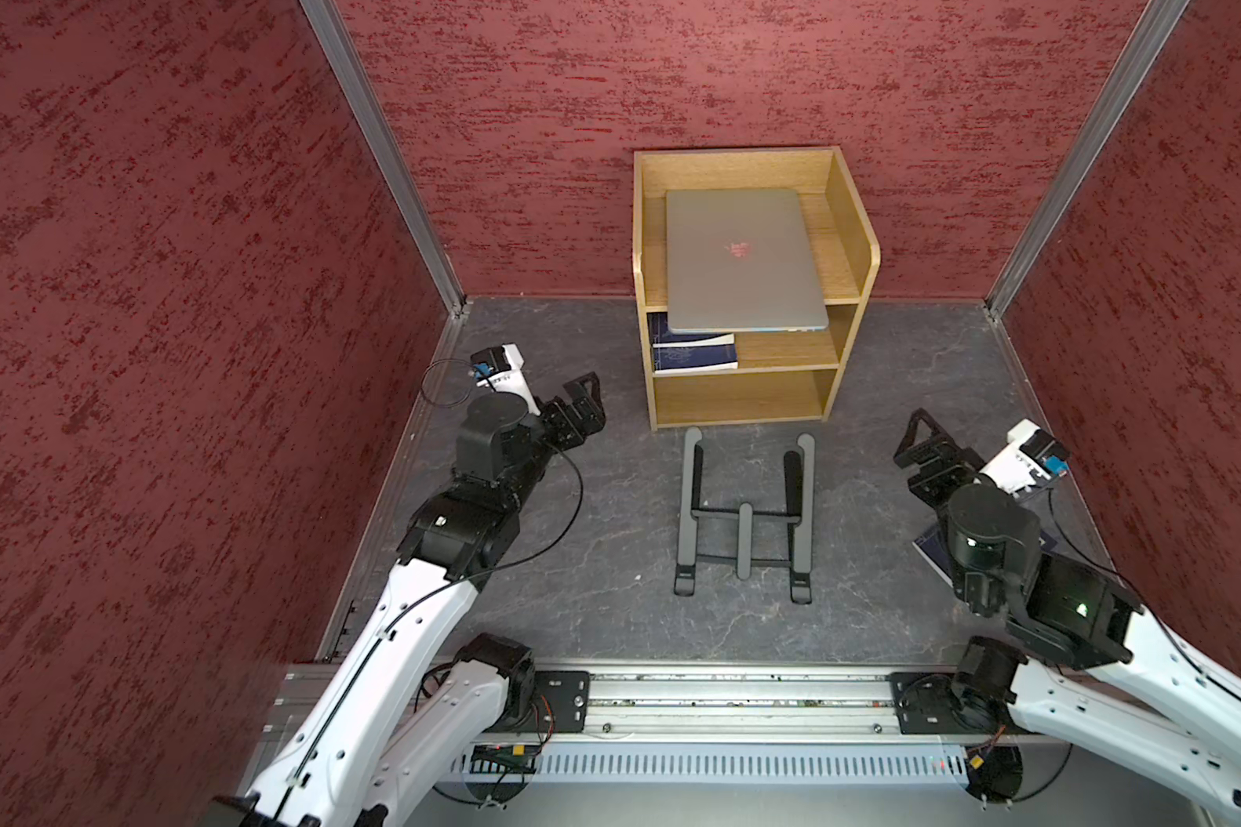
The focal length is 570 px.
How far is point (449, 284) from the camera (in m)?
1.21
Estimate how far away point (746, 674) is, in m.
0.78
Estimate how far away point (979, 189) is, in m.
1.06
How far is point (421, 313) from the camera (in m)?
1.14
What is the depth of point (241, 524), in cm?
69.3
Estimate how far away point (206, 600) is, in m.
0.65
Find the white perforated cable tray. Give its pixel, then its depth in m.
(483, 763), 0.737 m
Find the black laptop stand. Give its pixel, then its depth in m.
(746, 538), 0.862 m
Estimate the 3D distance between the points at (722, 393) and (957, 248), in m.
0.58
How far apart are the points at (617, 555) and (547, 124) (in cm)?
71.6
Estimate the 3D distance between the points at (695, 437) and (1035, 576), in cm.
47.9
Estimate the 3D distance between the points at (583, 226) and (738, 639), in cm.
77.9
